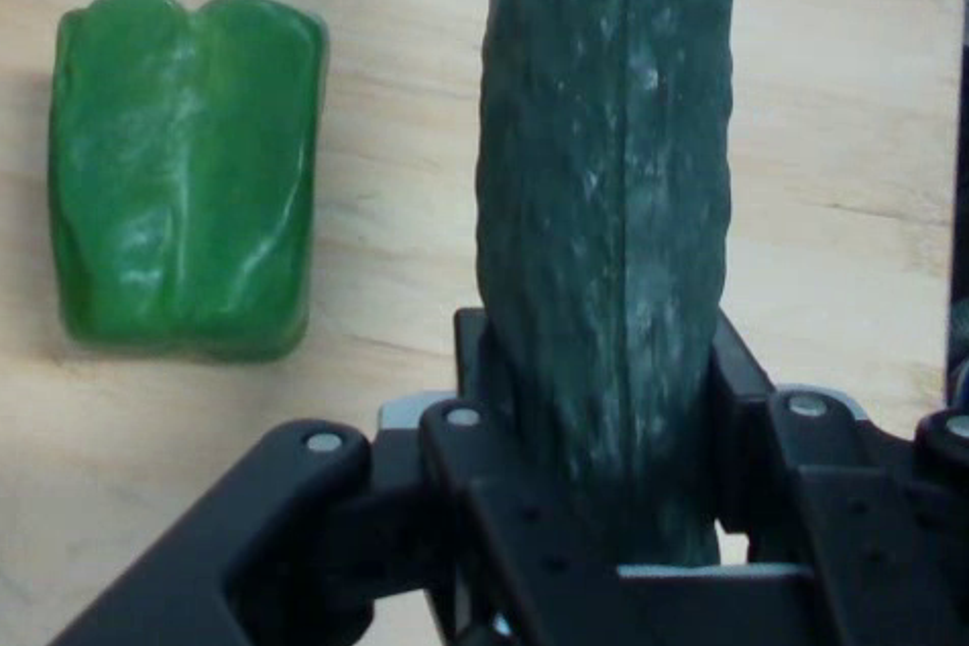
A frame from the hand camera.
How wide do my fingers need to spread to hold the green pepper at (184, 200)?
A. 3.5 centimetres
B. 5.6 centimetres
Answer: B.
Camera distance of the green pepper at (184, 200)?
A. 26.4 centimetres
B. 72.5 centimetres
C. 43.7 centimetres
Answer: A.
